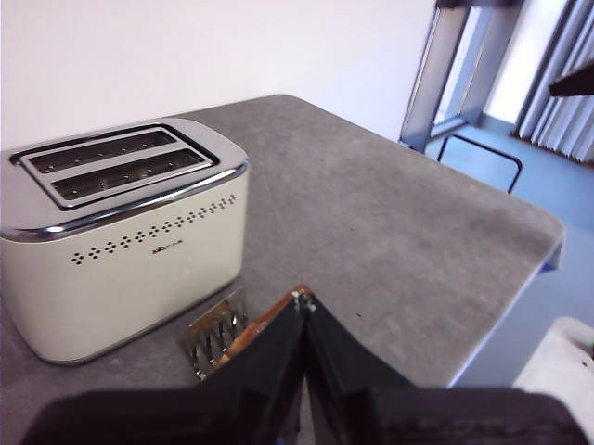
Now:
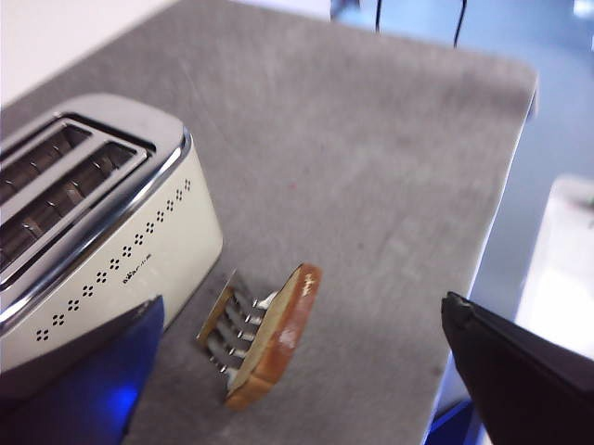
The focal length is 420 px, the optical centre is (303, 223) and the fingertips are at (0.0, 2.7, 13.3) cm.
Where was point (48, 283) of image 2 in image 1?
[101, 219]
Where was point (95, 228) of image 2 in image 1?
[150, 197]
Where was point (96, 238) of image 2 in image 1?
[148, 204]
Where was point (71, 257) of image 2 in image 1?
[125, 208]
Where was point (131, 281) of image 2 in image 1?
[159, 255]
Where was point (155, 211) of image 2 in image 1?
[200, 206]
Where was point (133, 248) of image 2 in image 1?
[172, 227]
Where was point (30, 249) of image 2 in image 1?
[98, 193]
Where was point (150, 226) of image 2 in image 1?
[192, 216]
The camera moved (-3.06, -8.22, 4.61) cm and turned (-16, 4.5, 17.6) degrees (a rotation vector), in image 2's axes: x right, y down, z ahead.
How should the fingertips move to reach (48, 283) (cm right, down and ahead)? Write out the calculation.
In image 1: (101, 219)
Lens distortion: small
With the camera's turn undone = (101, 219) rotated by (16, -4.5, -17.6) degrees = (44, 170)
Disparity in y = 170 − 283 = -113 px
Pixels from centre = 170 − 223 = -53 px
Depth = (focal length × move down − pixels from centre × move ahead) ÷ disparity = (420 × (-8.22) − (-53) × 4.61) ÷ (-113) = (-3452.4 − (-244.33)) ÷ (-113) = -3208.07 ÷ (-113) = 28.4 cm
Right of the camera ≈ -17.1 cm
Down from the camera ≈ 4.0 cm
Offset = (right, down, depth) − fingertips = (-17.1, 4.0, 28.4) − (0.0, 2.7, 13.3) = (-17.1, 1.3, 15.1) cm
Between the fingers? no
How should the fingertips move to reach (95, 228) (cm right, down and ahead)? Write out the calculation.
In image 1: (150, 197)
Lens distortion: small
With the camera's turn undone = (150, 197) rotated by (16, -4.5, -17.6) degrees = (85, 131)
Disparity in y = 131 − 228 = -97 px
Pixels from centre = 131 − 223 = -92 px
Depth = (focal length × move down − pixels from centre × move ahead) ÷ disparity = (420 × (-8.22) − (-92) × 4.61) ÷ (-97) = (-3452.4 − (-424.12)) ÷ (-97) = -3028.28 ÷ (-97) = 31.2 cm
Right of the camera = (x − centre x) × depth ÷ focal length = (95 − 303) × 31.2 ÷ 420 = -15.5 cm
Down from the camera = (y − centre y) × depth ÷ focal length = (228 − 223) × 31.2 ÷ 420 = 0.4 cm
Offset = (right, down, depth) − fingertips = (-15.5, 0.4, 31.2) − (0.0, 2.7, 13.3) = (-15.5, -2.3, 17.9) cm
Between the fingers? no
